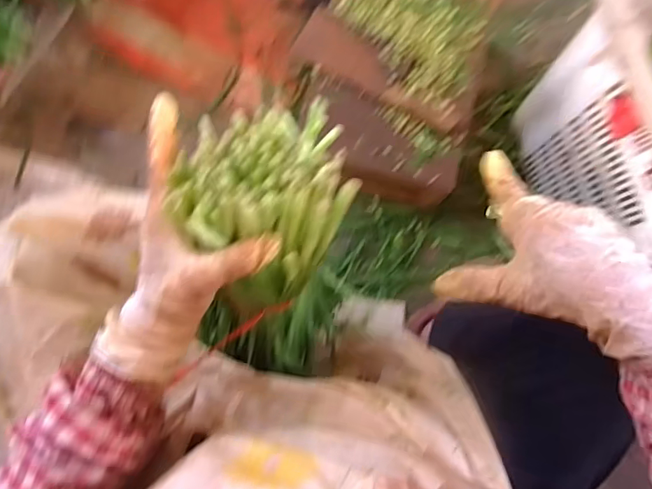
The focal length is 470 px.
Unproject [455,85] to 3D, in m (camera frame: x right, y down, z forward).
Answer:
(0.209, -0.258, 0.770)

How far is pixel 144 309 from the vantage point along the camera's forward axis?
313 mm

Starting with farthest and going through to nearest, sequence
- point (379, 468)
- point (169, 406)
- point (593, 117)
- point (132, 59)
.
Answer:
point (132, 59), point (593, 117), point (169, 406), point (379, 468)

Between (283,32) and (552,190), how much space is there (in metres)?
0.571

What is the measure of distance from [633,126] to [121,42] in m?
0.869

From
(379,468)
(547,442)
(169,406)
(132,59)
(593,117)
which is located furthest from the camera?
(132,59)

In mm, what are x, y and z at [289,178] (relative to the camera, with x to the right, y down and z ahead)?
(-23, -42, 298)

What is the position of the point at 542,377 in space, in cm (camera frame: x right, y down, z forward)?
(21.8, 13.4, 48.1)

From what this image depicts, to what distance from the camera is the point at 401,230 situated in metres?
0.837

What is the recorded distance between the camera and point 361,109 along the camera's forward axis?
0.762 metres

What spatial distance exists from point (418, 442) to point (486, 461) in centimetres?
7.8

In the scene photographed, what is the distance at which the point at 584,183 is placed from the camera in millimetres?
712

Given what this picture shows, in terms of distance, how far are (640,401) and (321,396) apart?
225 millimetres

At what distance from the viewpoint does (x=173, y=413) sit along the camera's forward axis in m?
0.414

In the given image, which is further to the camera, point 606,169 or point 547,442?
point 606,169

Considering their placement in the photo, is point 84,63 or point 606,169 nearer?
point 606,169

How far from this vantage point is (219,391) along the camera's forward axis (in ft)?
1.426

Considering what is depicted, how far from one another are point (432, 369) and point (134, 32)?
0.825 m

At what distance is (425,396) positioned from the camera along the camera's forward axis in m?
0.501

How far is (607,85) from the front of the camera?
0.606m

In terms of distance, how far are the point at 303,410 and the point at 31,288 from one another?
239mm

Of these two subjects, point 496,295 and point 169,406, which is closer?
point 496,295

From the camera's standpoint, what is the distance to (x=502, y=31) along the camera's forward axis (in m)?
0.961
